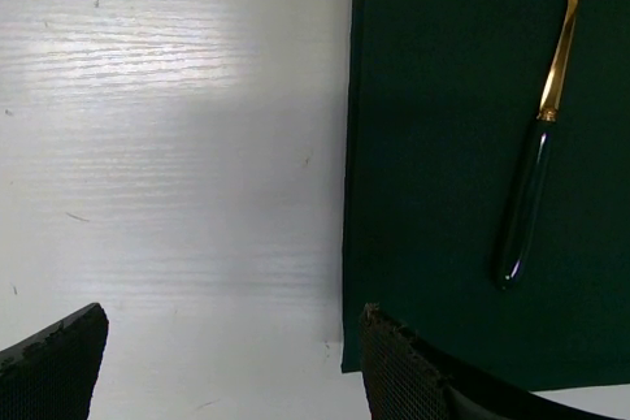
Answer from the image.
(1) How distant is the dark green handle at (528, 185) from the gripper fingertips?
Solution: 16.6 cm.
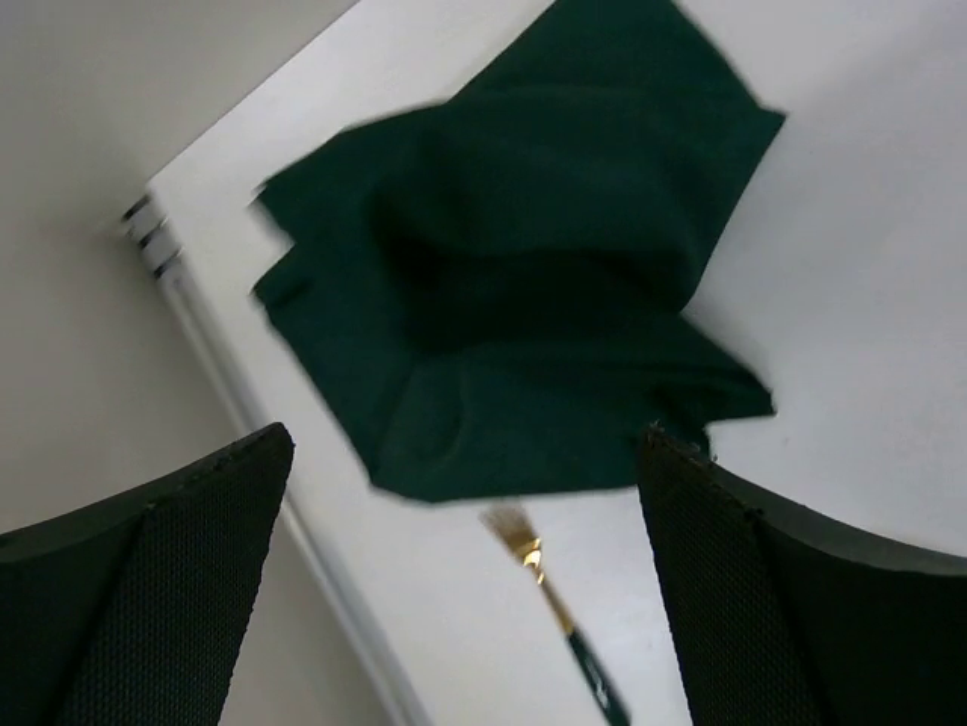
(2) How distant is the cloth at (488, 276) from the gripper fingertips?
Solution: 18.0 cm.
